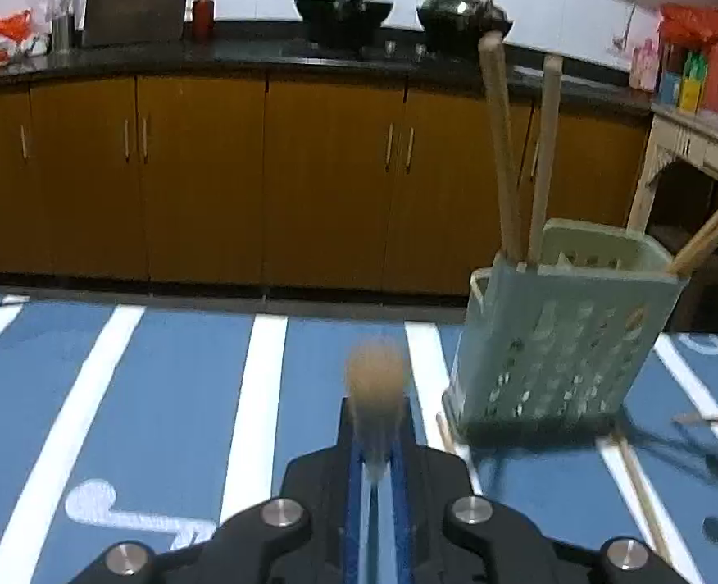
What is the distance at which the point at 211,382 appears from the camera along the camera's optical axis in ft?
1.197

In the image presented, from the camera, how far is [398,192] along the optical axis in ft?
4.808

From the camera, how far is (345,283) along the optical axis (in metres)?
1.629

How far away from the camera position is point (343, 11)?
1.331 metres

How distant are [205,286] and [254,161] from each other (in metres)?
0.494

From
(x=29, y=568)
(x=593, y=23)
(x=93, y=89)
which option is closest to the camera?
(x=29, y=568)

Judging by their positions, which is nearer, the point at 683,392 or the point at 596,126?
the point at 683,392

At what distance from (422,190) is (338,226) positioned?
10.86 inches

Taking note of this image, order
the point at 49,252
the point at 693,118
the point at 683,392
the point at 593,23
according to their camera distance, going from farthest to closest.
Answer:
the point at 593,23 → the point at 49,252 → the point at 693,118 → the point at 683,392

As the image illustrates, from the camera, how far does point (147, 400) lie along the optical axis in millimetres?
338

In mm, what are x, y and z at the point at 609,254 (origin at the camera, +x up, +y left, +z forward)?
(26, -174, 319)

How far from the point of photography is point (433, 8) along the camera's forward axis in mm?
1413

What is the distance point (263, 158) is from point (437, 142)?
49.9cm

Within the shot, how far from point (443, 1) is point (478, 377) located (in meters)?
1.484

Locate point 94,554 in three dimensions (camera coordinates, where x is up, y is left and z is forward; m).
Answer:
(-0.146, 0.149, 0.226)

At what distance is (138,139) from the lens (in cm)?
132.5

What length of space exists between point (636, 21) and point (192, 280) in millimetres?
2050

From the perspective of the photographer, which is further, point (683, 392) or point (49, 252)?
point (49, 252)

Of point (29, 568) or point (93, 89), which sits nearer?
point (29, 568)

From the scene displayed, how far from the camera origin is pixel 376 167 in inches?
55.98

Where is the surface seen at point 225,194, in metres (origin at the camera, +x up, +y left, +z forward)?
(0.287, 0.395, 1.439)

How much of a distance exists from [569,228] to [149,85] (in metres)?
1.302

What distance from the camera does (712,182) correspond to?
4.710 feet
